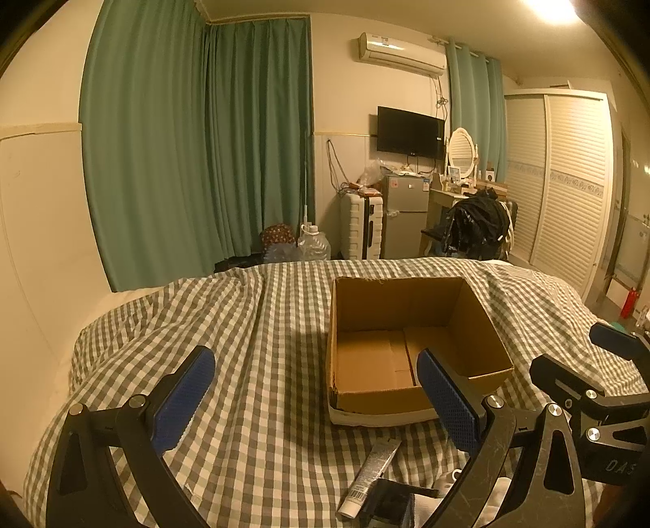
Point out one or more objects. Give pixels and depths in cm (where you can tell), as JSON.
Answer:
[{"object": "black bag", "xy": [479, 226], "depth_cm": 121.3}, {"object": "white suitcase", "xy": [362, 226], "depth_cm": 189.5}, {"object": "small fridge", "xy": [406, 211], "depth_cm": 191.8}, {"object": "white tube", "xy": [371, 472], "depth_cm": 21.3}, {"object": "slatted wardrobe", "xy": [564, 183]}, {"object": "water jug", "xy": [313, 246]}]

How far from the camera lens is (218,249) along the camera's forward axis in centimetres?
214.7

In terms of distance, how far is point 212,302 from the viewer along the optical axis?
1.158ft

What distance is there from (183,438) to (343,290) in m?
0.29

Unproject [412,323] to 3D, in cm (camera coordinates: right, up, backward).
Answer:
(17.1, -7.9, -41.0)

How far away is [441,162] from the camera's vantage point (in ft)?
6.79

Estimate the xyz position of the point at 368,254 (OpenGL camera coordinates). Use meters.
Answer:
(0.432, 0.200, -2.010)

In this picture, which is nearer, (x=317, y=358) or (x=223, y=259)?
(x=317, y=358)

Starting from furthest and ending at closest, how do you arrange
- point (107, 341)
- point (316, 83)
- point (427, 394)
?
point (316, 83) → point (107, 341) → point (427, 394)

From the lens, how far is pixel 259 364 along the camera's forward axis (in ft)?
1.01

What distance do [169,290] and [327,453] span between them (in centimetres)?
33.8

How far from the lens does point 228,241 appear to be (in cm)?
223.2

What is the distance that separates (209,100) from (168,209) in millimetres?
1267

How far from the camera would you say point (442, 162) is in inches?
81.33

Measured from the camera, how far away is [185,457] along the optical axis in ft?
0.54

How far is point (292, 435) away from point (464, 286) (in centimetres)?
33.1

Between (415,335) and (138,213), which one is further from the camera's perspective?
(138,213)

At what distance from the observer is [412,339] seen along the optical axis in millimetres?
395
